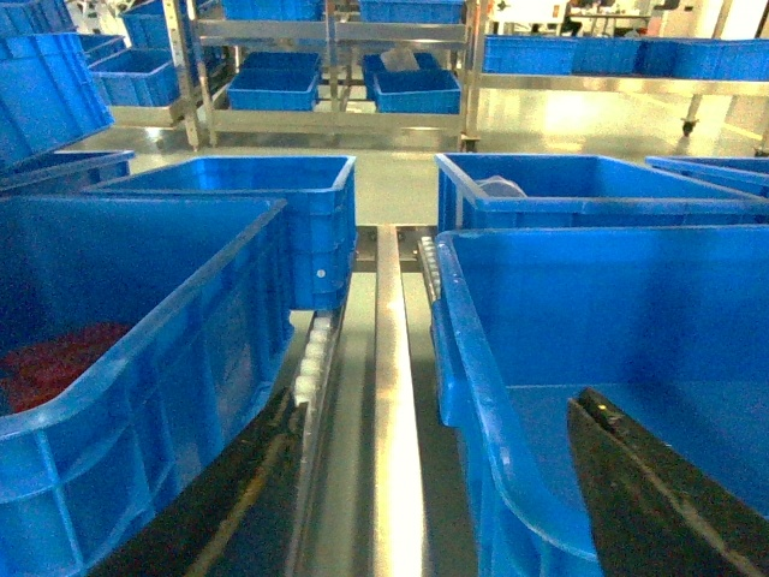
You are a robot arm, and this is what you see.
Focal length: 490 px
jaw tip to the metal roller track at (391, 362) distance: 0.450 metres
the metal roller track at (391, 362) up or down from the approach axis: down
